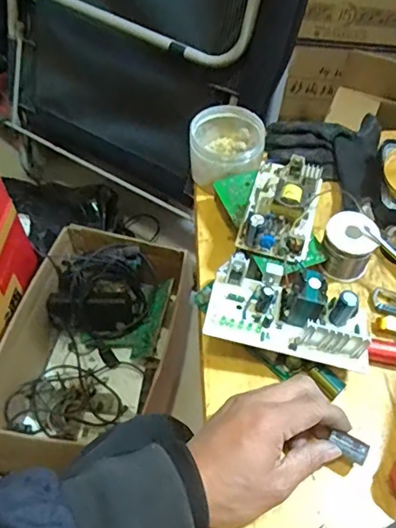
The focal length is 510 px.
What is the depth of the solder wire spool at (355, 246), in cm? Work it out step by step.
Opposite edges: (351, 211), (351, 281)
Real size ≈ 7.3 cm
Size in pixels = 281 - 211 = 70 px
Depth = focal length × real size / size in pixels = 510 × 7.3 / 70 = 53.2 cm
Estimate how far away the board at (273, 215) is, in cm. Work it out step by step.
Opposite edges: (296, 155), (268, 257)
Real size ≈ 10.8 cm
Size in pixels = √((296 - 268)² + (257 - 155)²) = 106 px
Depth = focal length × real size / size in pixels = 510 × 10.8 / 106 = 52.0 cm
